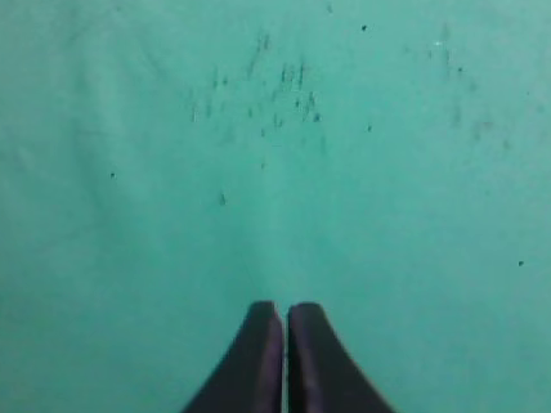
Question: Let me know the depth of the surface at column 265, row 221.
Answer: 25.9 centimetres.

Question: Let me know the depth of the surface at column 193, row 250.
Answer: 25.9 centimetres.

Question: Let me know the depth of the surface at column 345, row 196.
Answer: 25.8 centimetres.

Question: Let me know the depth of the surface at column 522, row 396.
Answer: 24.3 centimetres.

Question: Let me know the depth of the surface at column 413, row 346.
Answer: 24.8 centimetres.

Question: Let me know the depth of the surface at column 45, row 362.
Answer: 25.7 centimetres.

